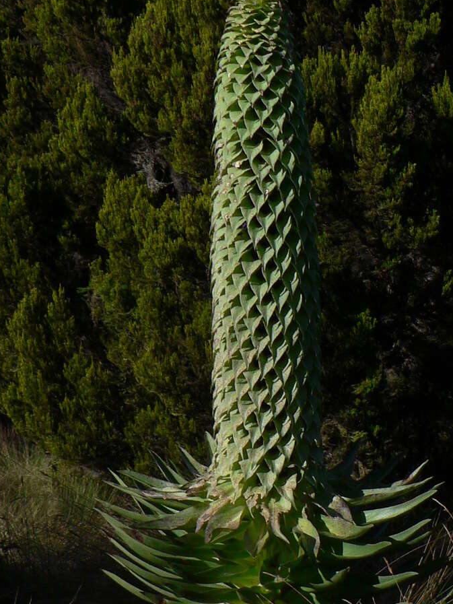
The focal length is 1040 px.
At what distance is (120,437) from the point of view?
5721 mm

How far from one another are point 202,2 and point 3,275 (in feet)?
6.39

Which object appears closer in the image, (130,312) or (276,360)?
(276,360)

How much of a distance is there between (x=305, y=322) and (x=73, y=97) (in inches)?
145

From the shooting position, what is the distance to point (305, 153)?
2521mm

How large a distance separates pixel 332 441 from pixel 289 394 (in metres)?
3.22

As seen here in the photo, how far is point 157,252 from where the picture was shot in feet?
17.0

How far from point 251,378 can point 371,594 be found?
679mm

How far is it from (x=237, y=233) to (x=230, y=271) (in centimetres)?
9

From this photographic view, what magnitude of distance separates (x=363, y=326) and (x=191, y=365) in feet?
2.96

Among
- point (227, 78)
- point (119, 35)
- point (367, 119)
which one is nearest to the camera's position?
point (227, 78)

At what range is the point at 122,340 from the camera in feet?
18.3

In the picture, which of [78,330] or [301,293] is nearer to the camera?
[301,293]

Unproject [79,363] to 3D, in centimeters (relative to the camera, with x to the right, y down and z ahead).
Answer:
(-79, 33, 563)

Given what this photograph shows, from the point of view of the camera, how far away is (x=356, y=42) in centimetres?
598

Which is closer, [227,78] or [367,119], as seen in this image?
[227,78]

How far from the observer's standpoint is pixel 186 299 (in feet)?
17.5

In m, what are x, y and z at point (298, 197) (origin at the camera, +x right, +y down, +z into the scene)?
(0.17, -0.25, 2.49)

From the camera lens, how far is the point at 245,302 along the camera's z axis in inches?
99.4

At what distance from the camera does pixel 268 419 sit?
256cm

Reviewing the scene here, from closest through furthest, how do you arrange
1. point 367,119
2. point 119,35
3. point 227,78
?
point 227,78 < point 367,119 < point 119,35

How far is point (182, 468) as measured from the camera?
15.7ft

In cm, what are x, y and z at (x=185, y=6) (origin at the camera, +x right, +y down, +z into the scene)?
(-21, -155, 548)
